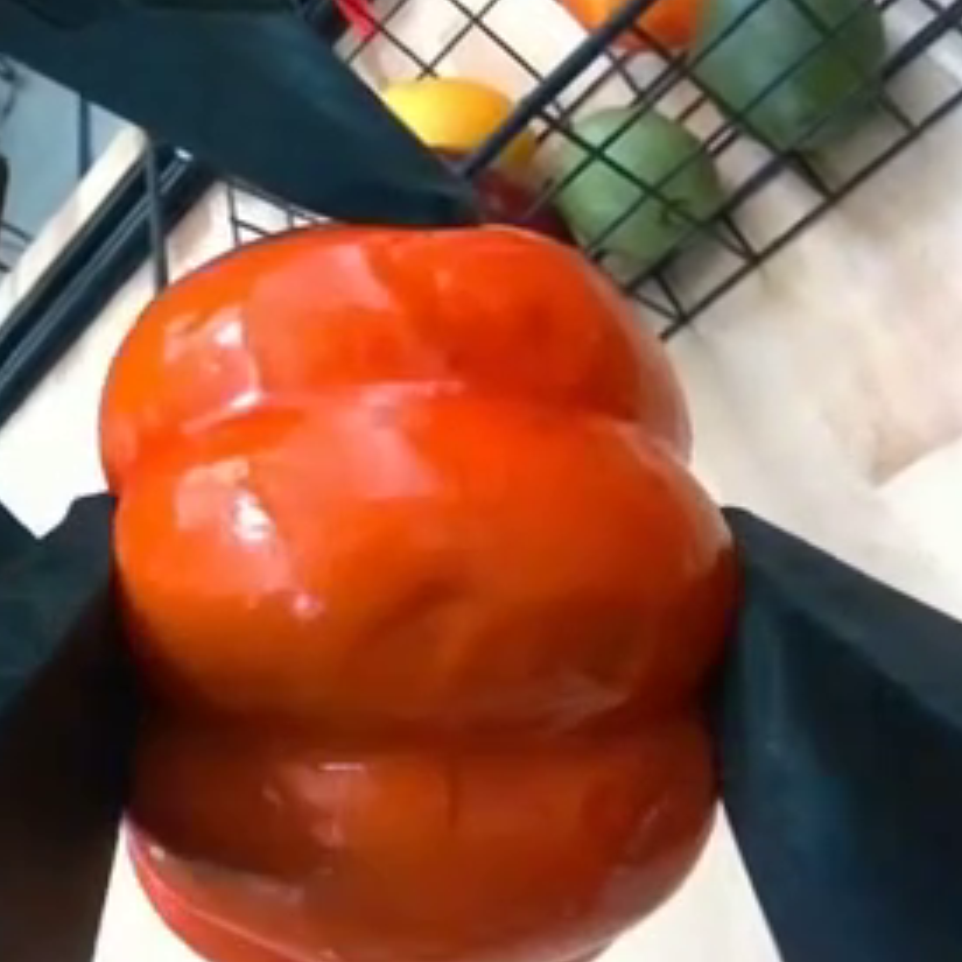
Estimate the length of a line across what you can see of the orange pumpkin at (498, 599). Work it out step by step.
Physical span ≈ 4.7 cm
Edges: (124, 599), (732, 599)
Span in the image = 732 − 124 = 608 px
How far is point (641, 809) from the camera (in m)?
0.09
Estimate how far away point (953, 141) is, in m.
0.32
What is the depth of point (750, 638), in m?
0.09
